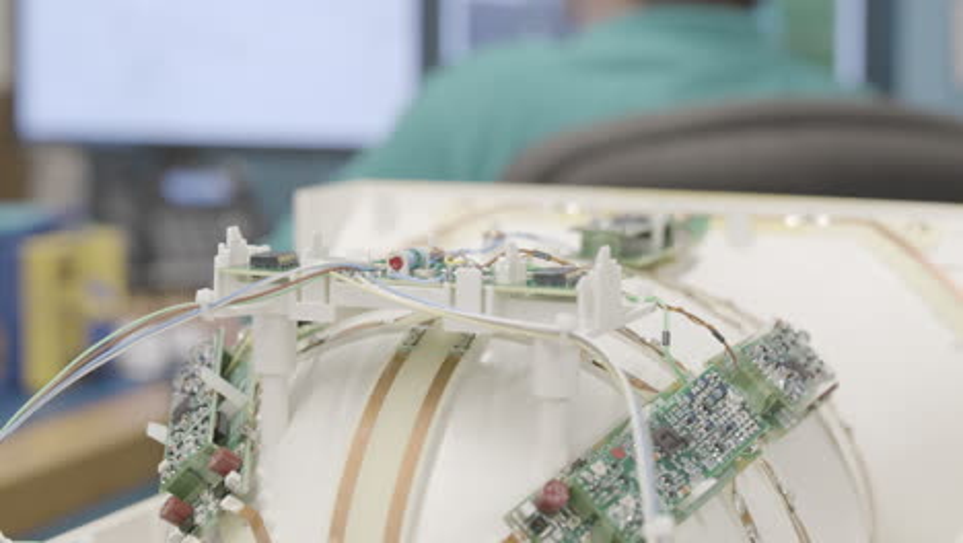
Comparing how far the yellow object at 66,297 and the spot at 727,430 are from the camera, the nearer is the spot at 727,430.
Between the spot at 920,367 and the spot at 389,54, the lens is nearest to the spot at 920,367.
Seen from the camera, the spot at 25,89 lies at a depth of 2.7 metres.
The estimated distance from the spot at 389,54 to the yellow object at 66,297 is 0.8 metres.
